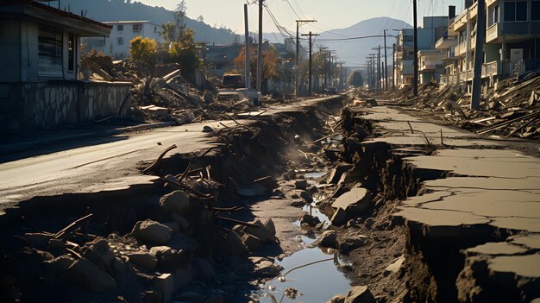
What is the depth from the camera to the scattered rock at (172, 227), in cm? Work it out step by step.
Edges: (162, 223), (179, 230)
Actual size across the view: about 22.6 cm
Size in the image = sqrt((179 - 162)^2 + (230 - 223)^2) = 18 px
Focal length: about 690 px
Depth = focal length * actual size / size in the image = 690 * 22.6 / 18 = 866.3 cm
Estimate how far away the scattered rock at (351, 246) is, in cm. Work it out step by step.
Edges: (339, 252), (362, 239)
Actual size across the view: about 41.5 cm
Size in the image = sqrt((362 - 339)^2 + (252 - 239)^2) = 26 px
Depth = focal length * actual size / size in the image = 690 * 41.5 / 26 = 1101.3 cm
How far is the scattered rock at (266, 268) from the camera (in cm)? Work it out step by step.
Edges: (255, 265), (279, 273)
Actual size across the view: about 35.9 cm
Size in the image = sqrt((279 - 255)^2 + (273 - 265)^2) = 25 px
Depth = focal length * actual size / size in the image = 690 * 35.9 / 25 = 990.8 cm
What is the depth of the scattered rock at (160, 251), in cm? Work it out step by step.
Edges: (149, 252), (171, 249)
Actual size across the view: about 24.9 cm
Size in the image = sqrt((171 - 149)^2 + (252 - 249)^2) = 22 px
Depth = focal length * actual size / size in the image = 690 * 24.9 / 22 = 781.0 cm
